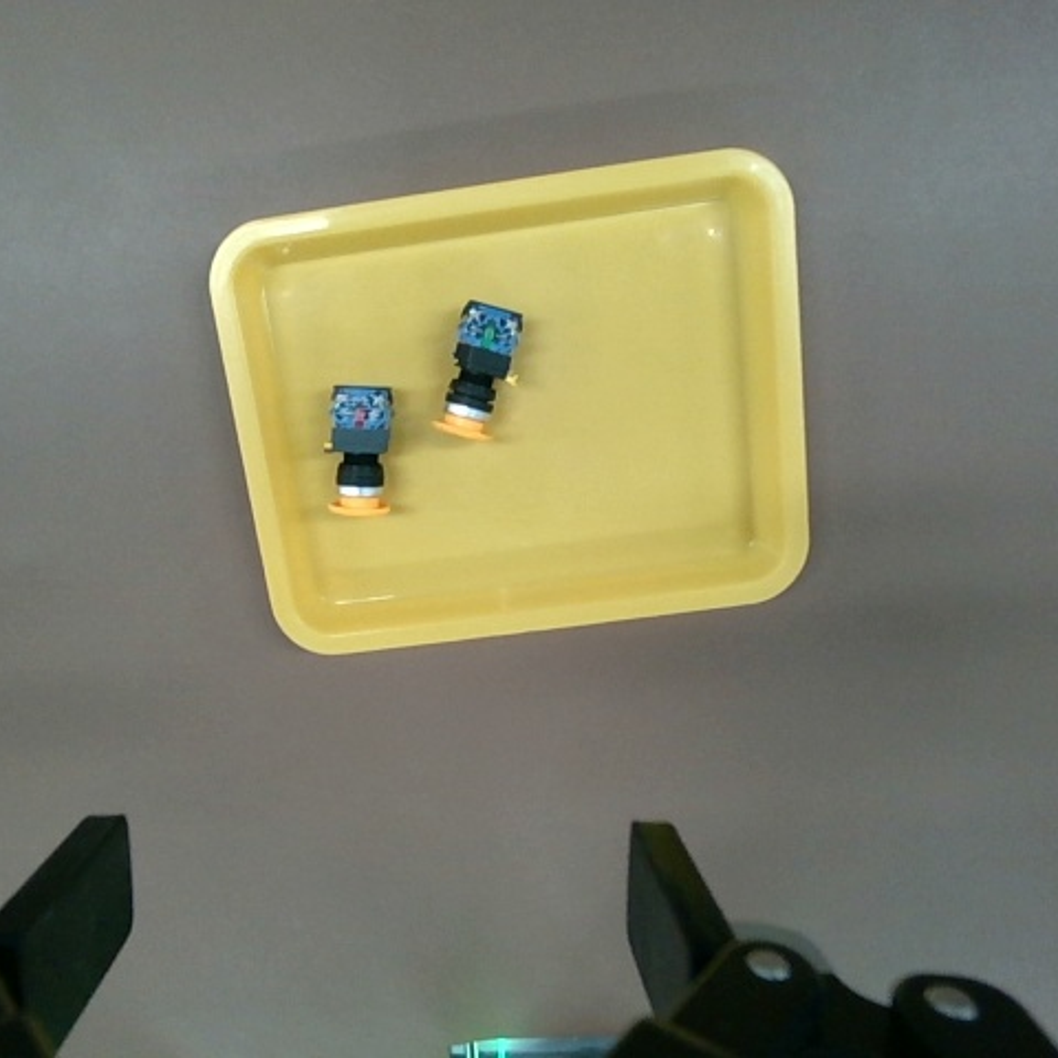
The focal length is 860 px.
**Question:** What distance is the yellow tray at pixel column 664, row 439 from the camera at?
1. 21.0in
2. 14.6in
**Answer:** 1

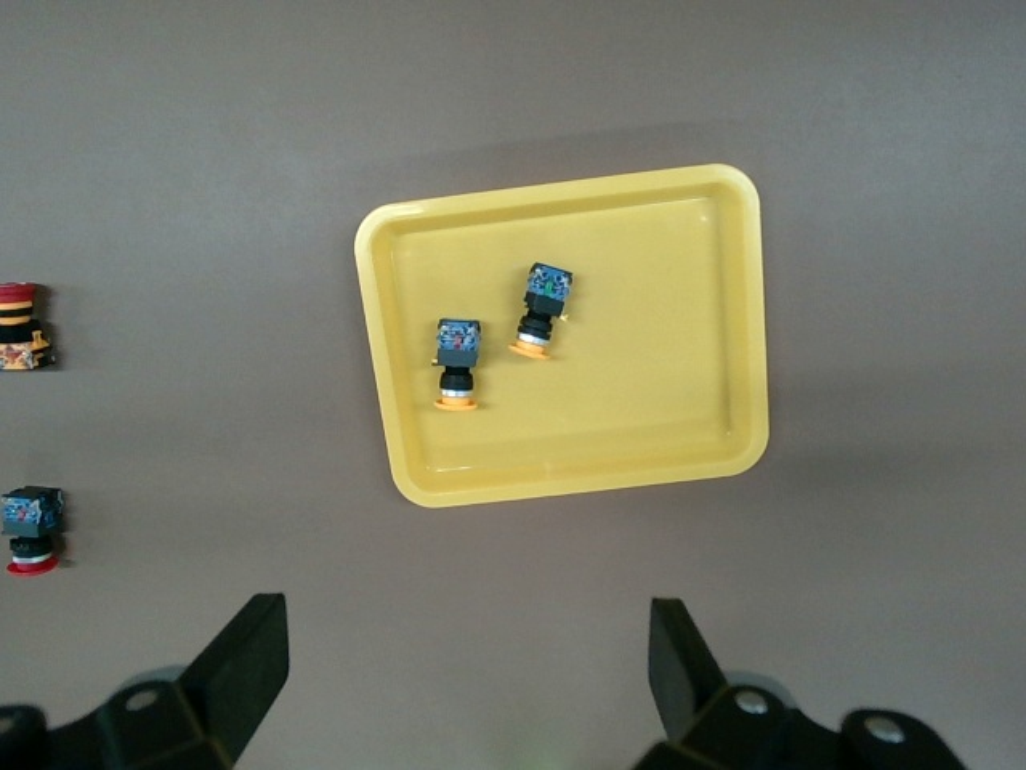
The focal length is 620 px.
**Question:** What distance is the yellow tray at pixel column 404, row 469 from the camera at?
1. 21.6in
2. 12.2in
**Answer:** 1

